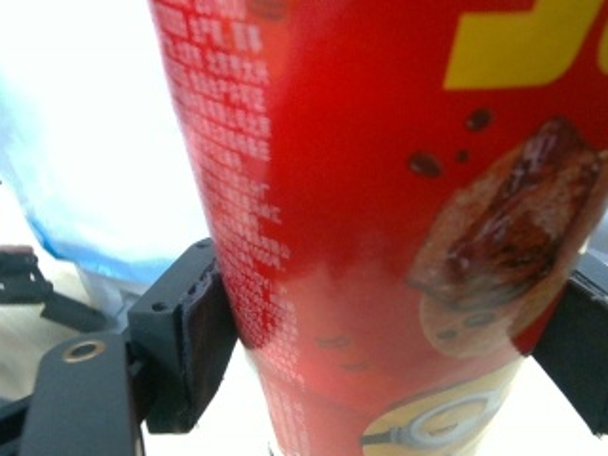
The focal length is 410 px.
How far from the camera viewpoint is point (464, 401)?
0.070m

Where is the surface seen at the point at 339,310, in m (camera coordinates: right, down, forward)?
(0.005, 0.011, 0.056)

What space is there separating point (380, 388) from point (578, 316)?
0.132 ft

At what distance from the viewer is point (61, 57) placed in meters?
0.203

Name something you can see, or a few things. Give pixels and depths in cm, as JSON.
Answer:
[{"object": "can", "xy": [413, 190], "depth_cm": 4.3}]

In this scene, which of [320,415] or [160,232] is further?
[160,232]

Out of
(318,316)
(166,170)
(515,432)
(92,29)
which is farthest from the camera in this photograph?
(515,432)

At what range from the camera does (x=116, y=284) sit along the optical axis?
0.328 metres

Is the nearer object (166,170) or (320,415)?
(320,415)

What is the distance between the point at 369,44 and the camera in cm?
3.5

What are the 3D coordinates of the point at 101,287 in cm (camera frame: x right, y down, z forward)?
(-15.7, 4.7, 33.6)

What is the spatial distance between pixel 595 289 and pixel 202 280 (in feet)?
0.236

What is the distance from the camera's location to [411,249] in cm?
4.8

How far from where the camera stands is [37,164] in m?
0.245

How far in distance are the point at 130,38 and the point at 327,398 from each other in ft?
0.608

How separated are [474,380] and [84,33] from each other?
213 mm

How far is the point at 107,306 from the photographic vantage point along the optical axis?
33.8cm

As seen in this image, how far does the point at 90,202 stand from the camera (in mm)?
250
